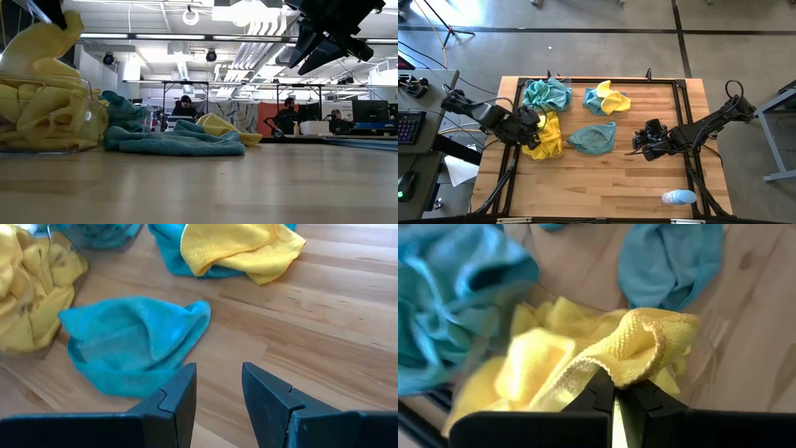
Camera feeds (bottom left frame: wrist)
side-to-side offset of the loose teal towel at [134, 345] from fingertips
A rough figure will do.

Left: 0.11 m

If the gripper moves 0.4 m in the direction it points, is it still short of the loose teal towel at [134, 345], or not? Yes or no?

No

